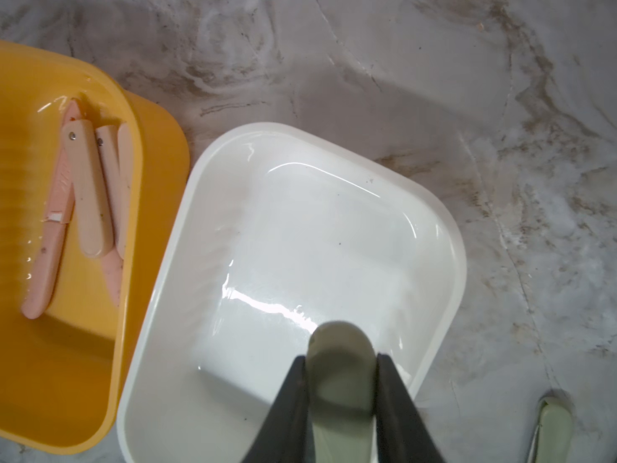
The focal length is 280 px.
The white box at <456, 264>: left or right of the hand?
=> Right
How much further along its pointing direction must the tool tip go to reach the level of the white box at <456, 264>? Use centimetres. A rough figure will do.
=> Approximately 6 centimetres
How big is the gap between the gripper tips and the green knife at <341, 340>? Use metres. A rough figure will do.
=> Approximately 0.02 metres
